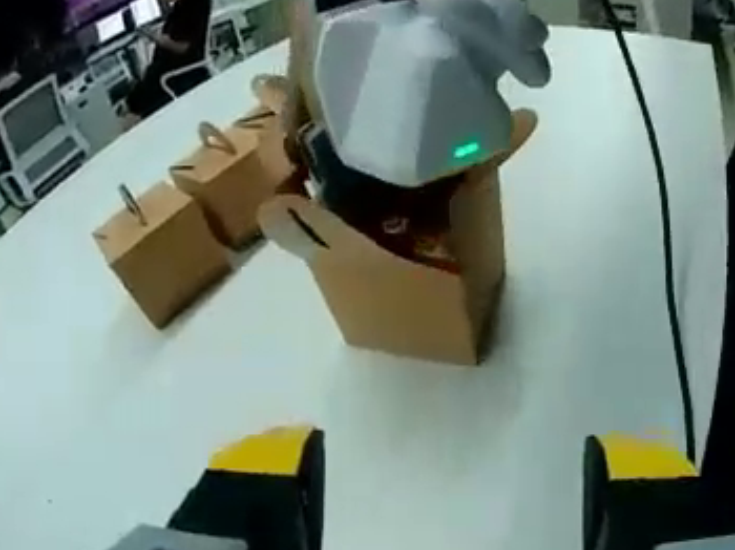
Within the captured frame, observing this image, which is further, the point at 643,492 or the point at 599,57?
the point at 599,57

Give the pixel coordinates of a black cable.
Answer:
(664, 221)

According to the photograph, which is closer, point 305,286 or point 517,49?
point 517,49

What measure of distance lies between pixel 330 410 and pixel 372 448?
41 millimetres

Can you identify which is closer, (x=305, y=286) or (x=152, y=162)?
(x=305, y=286)

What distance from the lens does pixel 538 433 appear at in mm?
231

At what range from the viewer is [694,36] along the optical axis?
2.401m

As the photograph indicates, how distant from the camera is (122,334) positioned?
0.397m

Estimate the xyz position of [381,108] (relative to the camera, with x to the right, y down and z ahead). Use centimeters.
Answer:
(0.4, -6.1, 15.6)

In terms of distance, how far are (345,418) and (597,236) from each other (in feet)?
0.793

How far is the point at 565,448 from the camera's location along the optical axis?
8.61 inches

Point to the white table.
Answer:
[53, 412]

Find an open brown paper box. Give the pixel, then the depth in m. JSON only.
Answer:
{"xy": [412, 297], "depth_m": 0.249}

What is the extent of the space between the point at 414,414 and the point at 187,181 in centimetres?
30.8

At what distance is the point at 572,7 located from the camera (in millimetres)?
2418

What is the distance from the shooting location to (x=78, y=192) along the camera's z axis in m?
0.768

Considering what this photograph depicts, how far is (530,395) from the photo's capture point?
0.819 ft

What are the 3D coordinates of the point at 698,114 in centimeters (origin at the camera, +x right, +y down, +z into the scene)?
(40.9, -19.8, 41.5)

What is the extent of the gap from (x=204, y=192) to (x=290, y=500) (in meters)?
0.360

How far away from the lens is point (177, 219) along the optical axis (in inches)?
14.31
